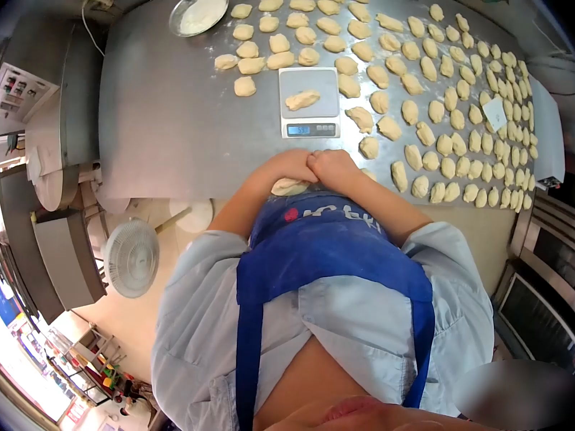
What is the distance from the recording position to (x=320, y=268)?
0.203m

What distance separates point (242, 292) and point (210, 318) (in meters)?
0.048

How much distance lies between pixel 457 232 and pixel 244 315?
1.130 feet

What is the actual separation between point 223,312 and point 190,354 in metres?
0.062

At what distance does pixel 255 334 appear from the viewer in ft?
0.592

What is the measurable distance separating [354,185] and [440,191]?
34.2 centimetres

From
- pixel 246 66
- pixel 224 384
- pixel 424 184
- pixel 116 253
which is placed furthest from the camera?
pixel 116 253

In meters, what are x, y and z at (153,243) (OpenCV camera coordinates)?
(-0.597, 0.129, 0.855)

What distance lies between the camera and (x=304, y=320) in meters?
0.184

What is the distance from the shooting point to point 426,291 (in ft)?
0.623

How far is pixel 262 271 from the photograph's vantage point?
239mm

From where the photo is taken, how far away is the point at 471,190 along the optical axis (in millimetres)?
533

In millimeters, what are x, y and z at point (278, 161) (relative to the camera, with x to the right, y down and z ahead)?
(-17, -109, 439)

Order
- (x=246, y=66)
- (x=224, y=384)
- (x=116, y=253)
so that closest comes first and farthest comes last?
(x=224, y=384), (x=246, y=66), (x=116, y=253)

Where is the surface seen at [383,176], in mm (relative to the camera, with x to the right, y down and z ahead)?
(263, -104, 560)

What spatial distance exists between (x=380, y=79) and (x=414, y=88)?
0.330ft

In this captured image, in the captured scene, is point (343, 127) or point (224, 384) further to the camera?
point (343, 127)

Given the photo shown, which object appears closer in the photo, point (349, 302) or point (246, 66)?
point (349, 302)

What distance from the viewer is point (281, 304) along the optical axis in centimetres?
20.9

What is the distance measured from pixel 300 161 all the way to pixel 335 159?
0.247ft

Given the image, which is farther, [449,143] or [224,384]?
[449,143]

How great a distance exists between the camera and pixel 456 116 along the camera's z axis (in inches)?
18.04

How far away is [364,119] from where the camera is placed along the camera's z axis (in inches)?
19.68
